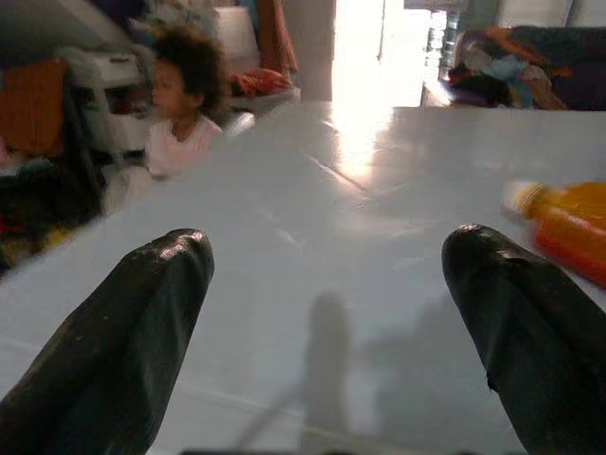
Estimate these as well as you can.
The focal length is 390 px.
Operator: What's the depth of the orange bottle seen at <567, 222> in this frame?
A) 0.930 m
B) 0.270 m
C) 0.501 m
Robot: B
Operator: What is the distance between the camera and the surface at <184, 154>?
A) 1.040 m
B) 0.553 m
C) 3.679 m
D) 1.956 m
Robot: A
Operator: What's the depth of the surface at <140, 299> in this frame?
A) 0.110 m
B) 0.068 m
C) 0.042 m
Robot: B
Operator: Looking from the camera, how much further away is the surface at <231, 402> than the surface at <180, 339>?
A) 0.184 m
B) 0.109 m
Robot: B
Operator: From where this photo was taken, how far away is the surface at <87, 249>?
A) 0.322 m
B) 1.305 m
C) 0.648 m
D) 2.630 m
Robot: A
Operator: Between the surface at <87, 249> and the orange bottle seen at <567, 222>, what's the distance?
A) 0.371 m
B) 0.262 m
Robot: A
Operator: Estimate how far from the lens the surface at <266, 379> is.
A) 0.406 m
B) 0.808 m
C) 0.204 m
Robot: C
